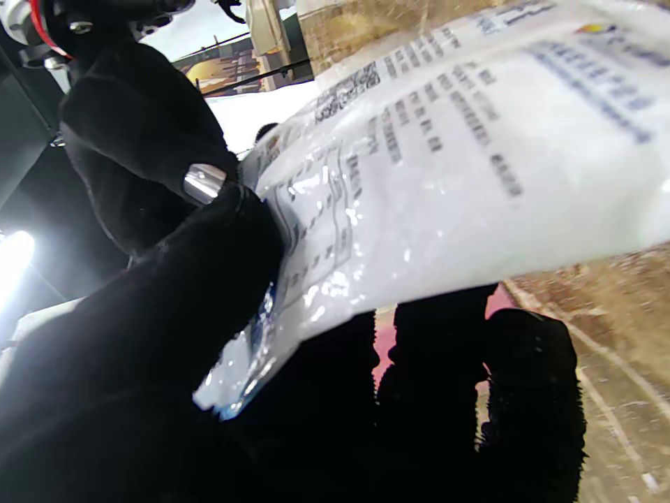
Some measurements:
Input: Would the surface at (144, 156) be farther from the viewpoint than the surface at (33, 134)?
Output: No.
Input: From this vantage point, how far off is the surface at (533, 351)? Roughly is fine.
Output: About 109 millimeters.
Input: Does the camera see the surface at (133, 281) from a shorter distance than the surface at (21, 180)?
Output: Yes.
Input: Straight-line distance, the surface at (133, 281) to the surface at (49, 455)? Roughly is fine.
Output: About 27 millimeters.
